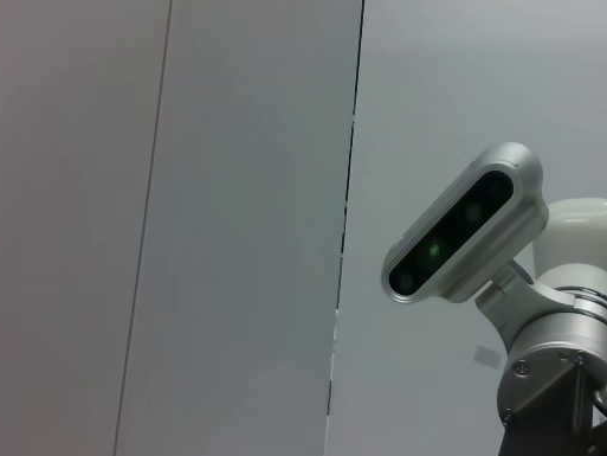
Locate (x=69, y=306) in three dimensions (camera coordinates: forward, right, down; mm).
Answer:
(549, -176, 59)

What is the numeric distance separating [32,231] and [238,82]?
302 mm

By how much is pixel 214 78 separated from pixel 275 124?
0.405 ft

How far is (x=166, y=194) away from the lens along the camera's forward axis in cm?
64.7

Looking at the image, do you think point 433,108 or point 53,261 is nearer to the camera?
point 53,261

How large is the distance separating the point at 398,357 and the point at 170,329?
0.36m

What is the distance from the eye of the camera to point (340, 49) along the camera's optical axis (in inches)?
37.57

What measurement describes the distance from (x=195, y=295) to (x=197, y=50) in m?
0.23

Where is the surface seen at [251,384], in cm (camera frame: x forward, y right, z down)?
(79.8, -5.7, 17.2)

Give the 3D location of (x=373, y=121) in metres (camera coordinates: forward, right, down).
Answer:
(0.971, 0.094, -0.144)

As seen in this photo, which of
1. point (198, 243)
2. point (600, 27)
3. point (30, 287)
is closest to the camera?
point (30, 287)

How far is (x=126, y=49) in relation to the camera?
1.948ft

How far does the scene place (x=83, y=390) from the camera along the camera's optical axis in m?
0.57

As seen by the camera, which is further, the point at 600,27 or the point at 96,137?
the point at 600,27

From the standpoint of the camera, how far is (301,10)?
856 millimetres

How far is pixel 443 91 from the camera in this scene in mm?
931

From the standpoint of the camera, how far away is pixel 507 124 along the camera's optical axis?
88.9 cm

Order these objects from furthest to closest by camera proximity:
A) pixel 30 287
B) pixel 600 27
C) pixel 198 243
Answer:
pixel 600 27 → pixel 198 243 → pixel 30 287

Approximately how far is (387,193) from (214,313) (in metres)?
0.33

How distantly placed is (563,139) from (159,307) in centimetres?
51.8

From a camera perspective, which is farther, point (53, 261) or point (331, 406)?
point (331, 406)

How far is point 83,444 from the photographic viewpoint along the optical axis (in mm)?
569

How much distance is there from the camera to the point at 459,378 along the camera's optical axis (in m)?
0.89
